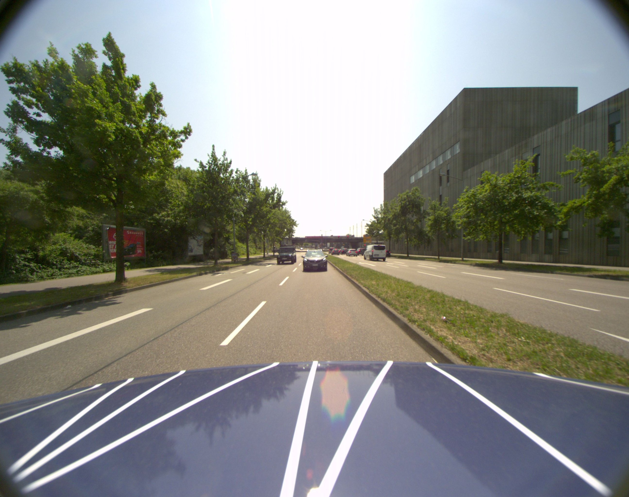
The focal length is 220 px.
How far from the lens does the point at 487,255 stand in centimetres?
3057

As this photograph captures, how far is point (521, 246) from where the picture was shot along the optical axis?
25505 mm

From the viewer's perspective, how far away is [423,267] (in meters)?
19.7

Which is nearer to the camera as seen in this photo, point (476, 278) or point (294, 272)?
point (476, 278)

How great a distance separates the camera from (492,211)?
19.1 meters

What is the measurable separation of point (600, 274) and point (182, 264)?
112 ft

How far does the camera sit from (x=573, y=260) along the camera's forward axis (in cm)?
2039

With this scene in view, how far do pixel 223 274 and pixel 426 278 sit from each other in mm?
13006

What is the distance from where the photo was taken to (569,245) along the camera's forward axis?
2064 cm

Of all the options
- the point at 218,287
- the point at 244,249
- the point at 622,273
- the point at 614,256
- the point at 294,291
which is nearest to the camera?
the point at 294,291

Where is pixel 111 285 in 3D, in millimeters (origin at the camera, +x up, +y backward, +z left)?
(-1552, -9915, 9162)

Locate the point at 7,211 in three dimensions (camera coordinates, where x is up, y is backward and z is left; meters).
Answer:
(1.95, -11.10, 15.50)

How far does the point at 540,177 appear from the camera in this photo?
2328 centimetres

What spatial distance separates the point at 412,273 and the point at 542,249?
19.6 meters

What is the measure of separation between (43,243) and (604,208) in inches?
1284

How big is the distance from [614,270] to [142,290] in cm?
2820

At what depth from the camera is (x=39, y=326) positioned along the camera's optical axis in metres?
5.36

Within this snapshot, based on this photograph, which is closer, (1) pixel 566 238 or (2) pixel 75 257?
(2) pixel 75 257

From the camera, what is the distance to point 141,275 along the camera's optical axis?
14229 mm

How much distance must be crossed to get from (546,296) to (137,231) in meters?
27.5

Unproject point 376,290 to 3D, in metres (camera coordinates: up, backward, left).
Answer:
(-1.31, -7.41, -2.03)

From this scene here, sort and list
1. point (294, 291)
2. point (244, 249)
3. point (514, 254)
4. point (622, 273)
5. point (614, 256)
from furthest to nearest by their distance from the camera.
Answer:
point (244, 249)
point (514, 254)
point (614, 256)
point (622, 273)
point (294, 291)

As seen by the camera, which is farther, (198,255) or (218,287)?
(198,255)
